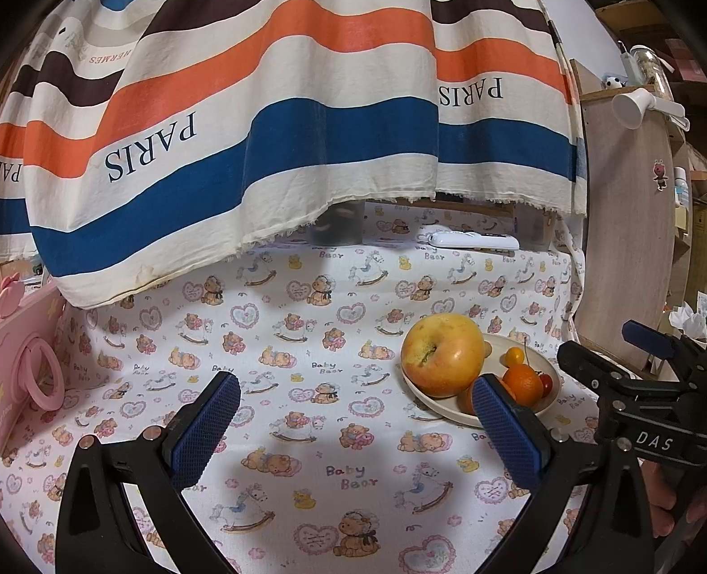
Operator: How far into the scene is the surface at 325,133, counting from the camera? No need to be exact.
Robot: 10in
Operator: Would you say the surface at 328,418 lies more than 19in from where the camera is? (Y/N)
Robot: N
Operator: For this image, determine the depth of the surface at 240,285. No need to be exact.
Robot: 12in
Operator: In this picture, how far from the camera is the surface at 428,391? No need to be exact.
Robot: 10in
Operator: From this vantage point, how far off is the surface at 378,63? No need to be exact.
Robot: 9in
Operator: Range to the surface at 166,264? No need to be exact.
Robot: 9in
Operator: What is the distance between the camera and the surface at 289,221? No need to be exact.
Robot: 8in
